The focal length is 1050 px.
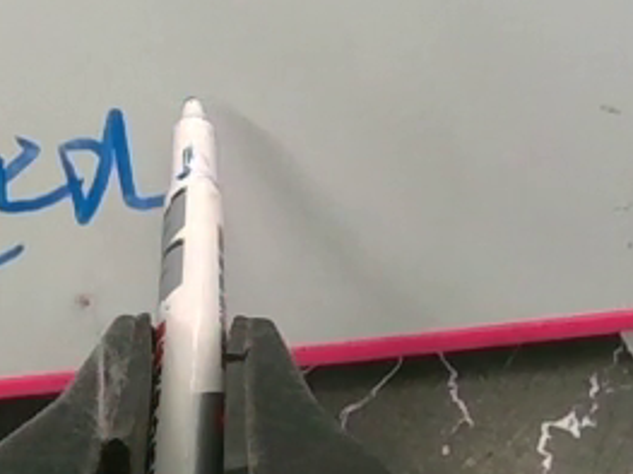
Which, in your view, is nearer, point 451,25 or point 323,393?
point 451,25

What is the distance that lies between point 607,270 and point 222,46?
10.2cm

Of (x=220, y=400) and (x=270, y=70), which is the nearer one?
(x=220, y=400)

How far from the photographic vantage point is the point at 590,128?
22.4cm

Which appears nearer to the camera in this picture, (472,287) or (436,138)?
(436,138)

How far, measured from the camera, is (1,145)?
23.0 cm

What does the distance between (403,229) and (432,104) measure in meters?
0.032

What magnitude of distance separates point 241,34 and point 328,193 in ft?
0.138

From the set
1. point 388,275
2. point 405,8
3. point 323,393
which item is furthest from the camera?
point 323,393

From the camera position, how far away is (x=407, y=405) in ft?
0.912

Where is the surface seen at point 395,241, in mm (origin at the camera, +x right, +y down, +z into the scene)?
(18, 1, 242)

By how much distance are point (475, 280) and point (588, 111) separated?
0.158 ft

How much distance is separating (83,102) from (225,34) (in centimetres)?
3.5

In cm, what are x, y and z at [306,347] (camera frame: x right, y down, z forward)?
(-0.3, 2.7, 25.9)

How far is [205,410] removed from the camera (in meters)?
0.114

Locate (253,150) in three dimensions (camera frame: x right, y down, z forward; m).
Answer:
(-0.014, -0.019, 0.230)

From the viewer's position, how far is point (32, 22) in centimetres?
21.4

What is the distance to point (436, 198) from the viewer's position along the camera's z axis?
23.5 cm

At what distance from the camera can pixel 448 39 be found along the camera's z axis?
0.702 feet

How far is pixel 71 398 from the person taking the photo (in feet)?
0.357

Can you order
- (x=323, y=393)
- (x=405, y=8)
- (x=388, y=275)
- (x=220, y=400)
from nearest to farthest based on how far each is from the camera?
(x=220, y=400)
(x=405, y=8)
(x=388, y=275)
(x=323, y=393)

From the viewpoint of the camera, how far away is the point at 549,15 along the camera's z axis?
0.211 metres

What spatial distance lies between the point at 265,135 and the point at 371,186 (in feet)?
0.087
